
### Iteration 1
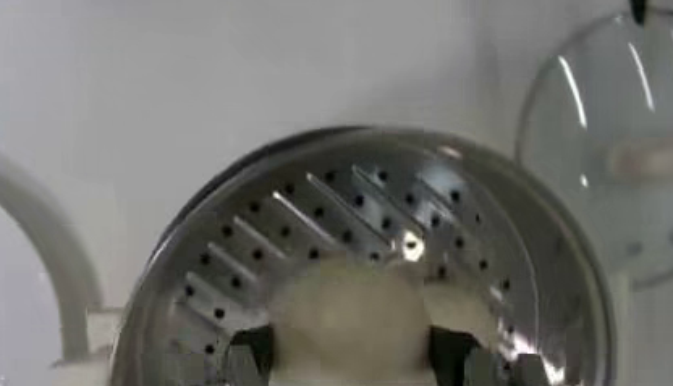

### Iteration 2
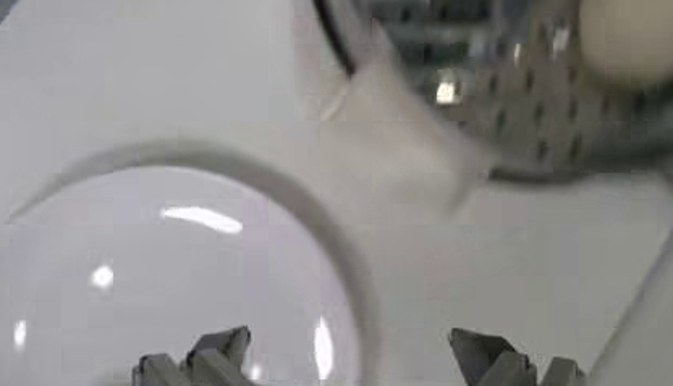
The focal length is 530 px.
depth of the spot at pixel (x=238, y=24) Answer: 17.9 inches
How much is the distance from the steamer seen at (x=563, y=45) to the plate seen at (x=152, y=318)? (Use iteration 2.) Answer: 14.4 inches
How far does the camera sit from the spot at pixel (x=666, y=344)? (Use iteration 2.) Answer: 17.9 inches
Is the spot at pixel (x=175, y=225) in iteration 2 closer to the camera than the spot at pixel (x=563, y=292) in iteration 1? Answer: no
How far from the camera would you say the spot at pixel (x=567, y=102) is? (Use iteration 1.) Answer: 21.2 inches
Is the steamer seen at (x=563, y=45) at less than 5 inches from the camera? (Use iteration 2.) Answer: no
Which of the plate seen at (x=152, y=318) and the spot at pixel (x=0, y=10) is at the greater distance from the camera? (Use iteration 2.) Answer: the spot at pixel (x=0, y=10)
